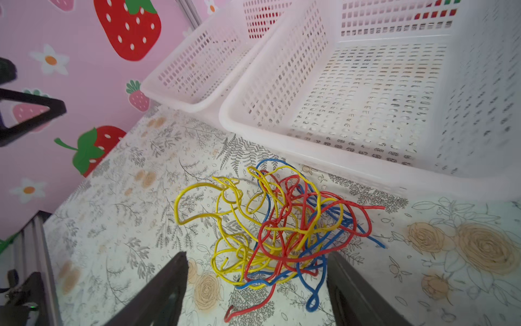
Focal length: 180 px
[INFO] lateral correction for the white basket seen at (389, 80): right
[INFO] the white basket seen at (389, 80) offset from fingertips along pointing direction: 0.242 meters
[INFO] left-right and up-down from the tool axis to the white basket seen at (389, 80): right by 0.211 meters; up by 0.061 meters
